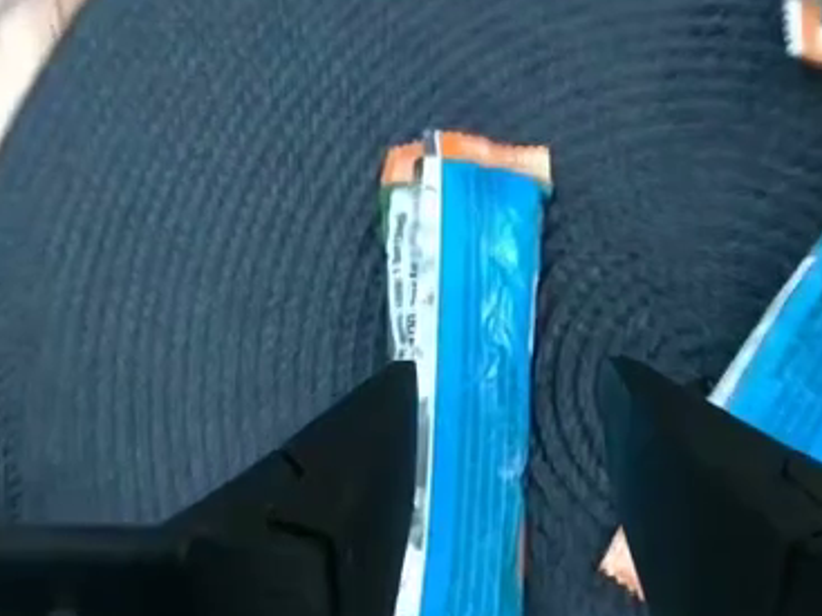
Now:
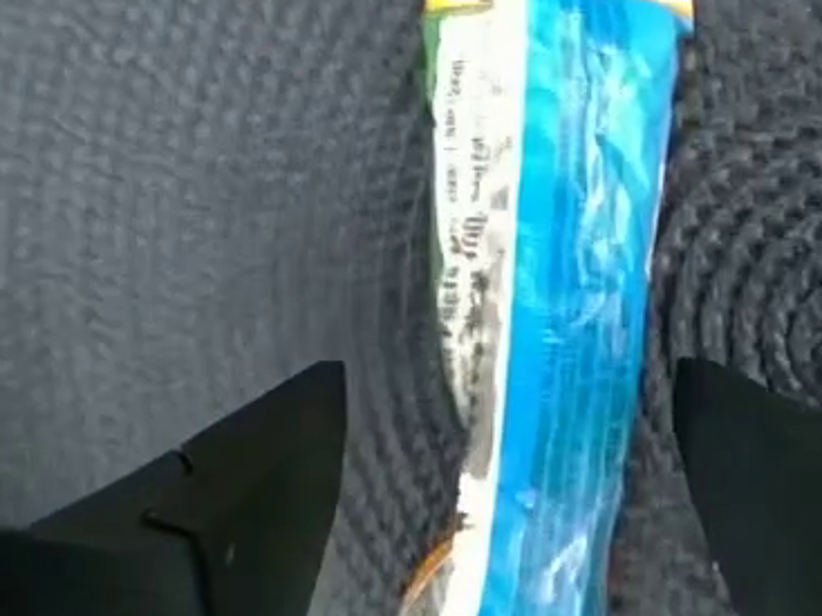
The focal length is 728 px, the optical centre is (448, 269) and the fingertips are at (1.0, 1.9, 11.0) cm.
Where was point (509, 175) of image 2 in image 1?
[433, 283]
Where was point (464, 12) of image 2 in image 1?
[404, 185]
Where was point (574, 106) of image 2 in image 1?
[474, 239]
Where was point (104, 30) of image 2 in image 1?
[156, 204]
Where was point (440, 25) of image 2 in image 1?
[390, 195]
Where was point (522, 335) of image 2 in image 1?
[444, 387]
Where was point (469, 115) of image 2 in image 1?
[407, 248]
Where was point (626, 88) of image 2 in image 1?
[505, 228]
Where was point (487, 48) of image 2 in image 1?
[418, 205]
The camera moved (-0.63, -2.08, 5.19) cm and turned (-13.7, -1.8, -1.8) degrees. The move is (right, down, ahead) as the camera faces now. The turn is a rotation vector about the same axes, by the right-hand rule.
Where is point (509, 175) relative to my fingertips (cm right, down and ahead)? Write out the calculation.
Same point in image 1: (433, 283)
Lens distortion: small
With the camera's turn undone = (433, 283) rotated by (13.7, 1.8, 1.8) degrees = (458, 106)
Parallax in y = 106 - 175 = -69 px
Pixels from centre = 106 - 269 = -163 px
Depth = (focal length * move down - pixels from centre * move ahead) / parallax = (728 * (-2.08) - (-163) * 5.19) / (-69) = (-1514.24 - (-845.97)) / (-69) = -668.27 / (-69) = 9.7 cm
Right of the camera = (x - centre x) * depth / focal length = (509 - 448) * 9.7 / 728 = 0.8 cm
Down from the camera = (y - centre y) * depth / focal length = (175 - 269) * 9.7 / 728 = -1.3 cm
From the fingertips = (right, down, depth) - fingertips = (0.8, -1.3, 9.7) - (1.0, 1.9, 11.0) = (-0.2, -3.2, -1.3) cm
Would closing now pinch that exact spot? no
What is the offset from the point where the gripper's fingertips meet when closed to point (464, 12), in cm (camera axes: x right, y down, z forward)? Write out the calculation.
Same point in image 1: (404, 185)
Lens distortion: small
With the camera's turn undone = (404, 185) rotated by (13.7, 1.8, 1.8) degrees = (431, -1)
Parallax in x = 431 - 464 = -33 px
Pixels from centre = 431 - 448 = -17 px
Depth = (focal length * move right - pixels from centre * move ahead) / parallax = (728 * (-0.63) - (-17) * 5.19) / (-33) = (-458.64 - (-88.23)) / (-33) = -370.41 / (-33) = 11.2 cm
Right of the camera = (x - centre x) * depth / focal length = (464 - 448) * 11.2 / 728 = 0.2 cm
Down from the camera = (y - centre y) * depth / focal length = (12 - 269) * 11.2 / 728 = -4.0 cm
From the fingertips = (right, down, depth) - fingertips = (0.2, -4.0, 11.2) - (1.0, 1.9, 11.0) = (-0.8, -5.9, 0.2) cm
Would closing now pinch that exact spot? no
